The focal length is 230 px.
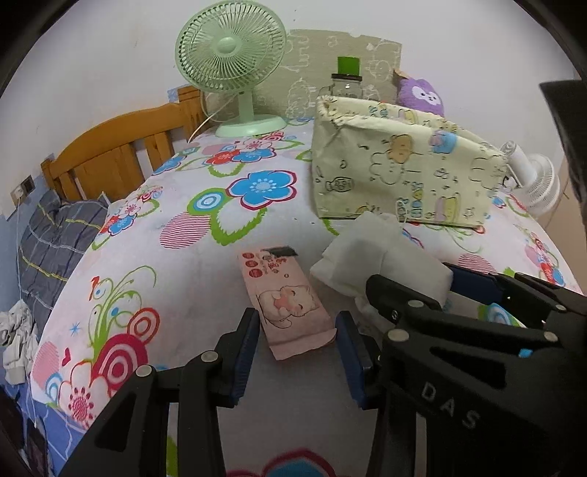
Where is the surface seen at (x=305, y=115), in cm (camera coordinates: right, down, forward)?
(2.6, -40.5, 55.8)

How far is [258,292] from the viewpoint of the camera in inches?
5.45

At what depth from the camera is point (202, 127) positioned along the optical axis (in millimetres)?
536

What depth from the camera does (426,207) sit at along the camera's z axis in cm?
18.5

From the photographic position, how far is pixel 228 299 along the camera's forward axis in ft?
0.490

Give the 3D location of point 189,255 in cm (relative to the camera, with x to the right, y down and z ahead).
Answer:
(-9.2, -0.1, 18.0)

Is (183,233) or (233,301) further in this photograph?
(183,233)

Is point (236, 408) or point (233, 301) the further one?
point (233, 301)

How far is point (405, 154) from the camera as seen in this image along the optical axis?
0.147 metres

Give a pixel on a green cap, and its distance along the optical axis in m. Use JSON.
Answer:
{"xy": [348, 65], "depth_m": 0.355}

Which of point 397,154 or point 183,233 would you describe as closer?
point 397,154

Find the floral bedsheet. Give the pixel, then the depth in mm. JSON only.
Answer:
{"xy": [206, 257], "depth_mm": 178}

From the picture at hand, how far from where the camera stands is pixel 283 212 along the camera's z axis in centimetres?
21.9

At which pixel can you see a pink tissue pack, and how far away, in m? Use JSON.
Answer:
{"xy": [290, 305], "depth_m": 0.132}

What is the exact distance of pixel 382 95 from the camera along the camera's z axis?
49.6 centimetres

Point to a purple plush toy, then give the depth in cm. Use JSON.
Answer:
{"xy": [422, 94], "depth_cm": 40.7}

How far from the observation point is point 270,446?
0.084 m

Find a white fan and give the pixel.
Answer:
[539,187]

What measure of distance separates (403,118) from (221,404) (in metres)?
0.350

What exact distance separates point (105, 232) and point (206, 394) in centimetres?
27.5

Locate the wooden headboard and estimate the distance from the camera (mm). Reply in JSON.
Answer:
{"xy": [121, 147], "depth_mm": 538}

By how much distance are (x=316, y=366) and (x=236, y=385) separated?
5.9 cm
